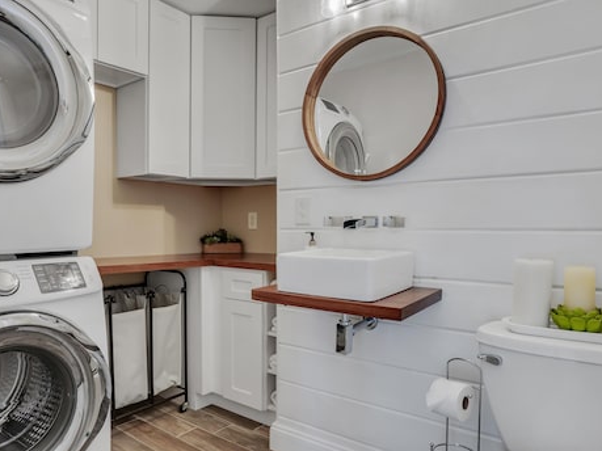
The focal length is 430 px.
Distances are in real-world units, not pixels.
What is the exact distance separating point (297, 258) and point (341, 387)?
70 centimetres

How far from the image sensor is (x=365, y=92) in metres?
1.84

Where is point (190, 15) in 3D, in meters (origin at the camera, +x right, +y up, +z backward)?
(-0.68, 1.29, -2.53)

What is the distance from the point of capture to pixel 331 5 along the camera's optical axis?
187 cm

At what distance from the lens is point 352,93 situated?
1.87 meters

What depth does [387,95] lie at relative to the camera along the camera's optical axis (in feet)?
5.85

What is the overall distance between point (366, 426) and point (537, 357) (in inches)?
33.3

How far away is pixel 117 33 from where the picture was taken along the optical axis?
214 cm

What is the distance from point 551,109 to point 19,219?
1771 millimetres

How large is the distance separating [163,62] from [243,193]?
3.40 ft

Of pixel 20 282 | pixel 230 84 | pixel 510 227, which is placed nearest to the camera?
pixel 20 282

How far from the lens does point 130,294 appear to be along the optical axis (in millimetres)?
2413

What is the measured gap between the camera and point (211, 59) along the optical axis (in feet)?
8.38

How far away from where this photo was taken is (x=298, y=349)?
2.02m

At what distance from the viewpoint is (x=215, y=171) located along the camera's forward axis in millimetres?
2575

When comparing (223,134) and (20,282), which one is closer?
(20,282)

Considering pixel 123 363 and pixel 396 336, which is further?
pixel 123 363

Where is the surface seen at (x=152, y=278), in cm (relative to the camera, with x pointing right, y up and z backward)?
(-94, -33, -261)

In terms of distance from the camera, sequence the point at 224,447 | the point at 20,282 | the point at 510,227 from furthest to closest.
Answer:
the point at 224,447 > the point at 510,227 > the point at 20,282

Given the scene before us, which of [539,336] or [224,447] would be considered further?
[224,447]

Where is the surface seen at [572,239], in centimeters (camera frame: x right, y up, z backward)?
(86, -4, -145)

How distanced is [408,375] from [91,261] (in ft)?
4.22

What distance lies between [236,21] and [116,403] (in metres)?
2.30
